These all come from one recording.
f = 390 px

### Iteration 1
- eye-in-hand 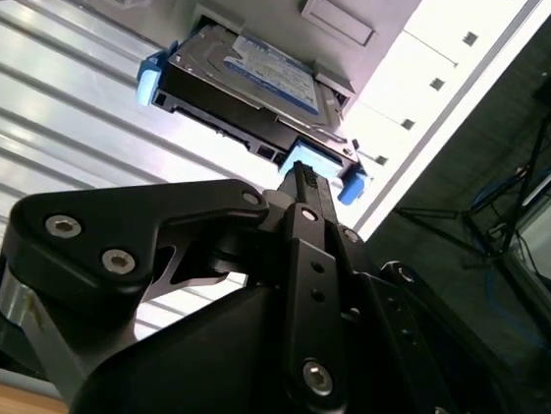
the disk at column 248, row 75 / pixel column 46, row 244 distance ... 0.16 meters

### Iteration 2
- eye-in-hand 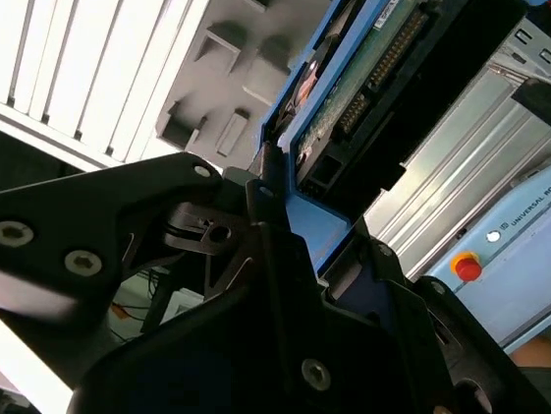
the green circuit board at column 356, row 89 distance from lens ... 0.13 meters
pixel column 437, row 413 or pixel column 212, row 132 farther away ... pixel column 212, row 132

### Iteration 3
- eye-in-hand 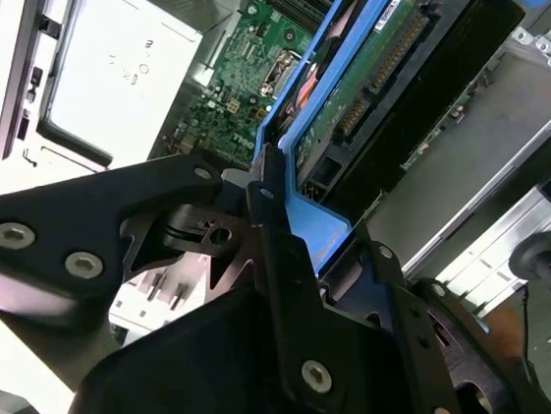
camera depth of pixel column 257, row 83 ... 0.41 meters
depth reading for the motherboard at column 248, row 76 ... 0.41 meters
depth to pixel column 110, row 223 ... 0.08 meters
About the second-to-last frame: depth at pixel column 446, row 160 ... 0.46 meters

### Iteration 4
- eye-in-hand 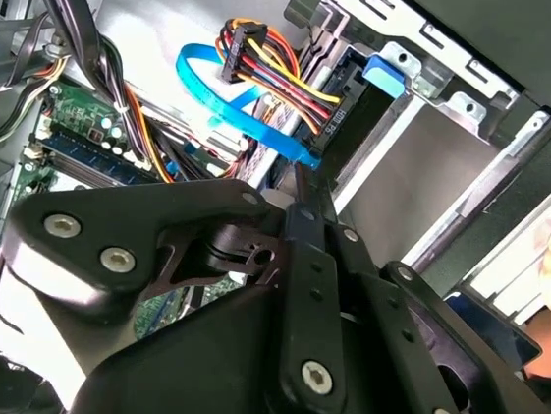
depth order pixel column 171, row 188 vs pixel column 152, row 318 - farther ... pixel column 152, row 318
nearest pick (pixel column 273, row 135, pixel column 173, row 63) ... pixel column 273, row 135
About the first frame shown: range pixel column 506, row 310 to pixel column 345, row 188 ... 1.70 meters
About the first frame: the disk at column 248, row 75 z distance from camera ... 0.20 meters
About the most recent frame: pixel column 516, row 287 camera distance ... 0.41 meters
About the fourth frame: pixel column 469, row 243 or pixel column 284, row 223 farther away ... pixel column 469, row 243
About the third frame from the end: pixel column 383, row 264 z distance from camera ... 0.12 meters
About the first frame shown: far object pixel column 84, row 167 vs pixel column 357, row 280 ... pixel column 84, row 167
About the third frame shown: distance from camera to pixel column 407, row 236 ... 0.37 meters
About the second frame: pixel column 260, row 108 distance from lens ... 0.43 meters
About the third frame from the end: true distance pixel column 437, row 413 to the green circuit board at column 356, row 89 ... 0.10 meters
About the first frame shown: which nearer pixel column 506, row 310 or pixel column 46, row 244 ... pixel column 46, row 244
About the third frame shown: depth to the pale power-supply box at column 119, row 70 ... 0.27 meters
